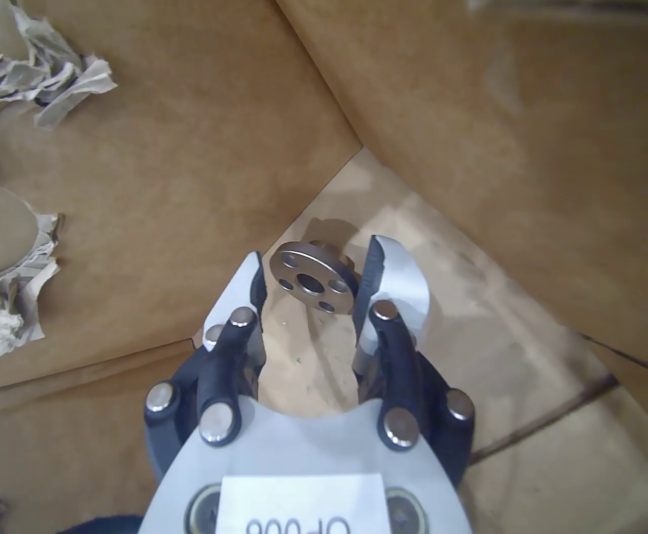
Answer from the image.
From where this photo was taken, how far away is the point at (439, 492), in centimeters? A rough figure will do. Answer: 5 cm
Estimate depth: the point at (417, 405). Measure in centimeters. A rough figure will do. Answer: 6 cm
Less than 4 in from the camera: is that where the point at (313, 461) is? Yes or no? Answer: yes
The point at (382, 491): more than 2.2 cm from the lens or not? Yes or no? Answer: yes
